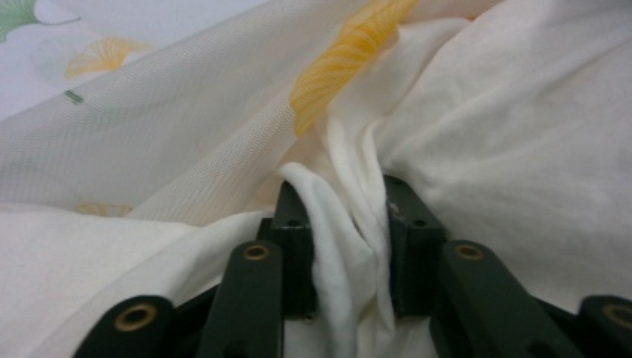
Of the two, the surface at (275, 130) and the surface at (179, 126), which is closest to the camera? The surface at (275, 130)
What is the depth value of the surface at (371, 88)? 0.114 meters
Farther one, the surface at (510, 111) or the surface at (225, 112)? The surface at (225, 112)
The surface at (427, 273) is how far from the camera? 0.076 meters
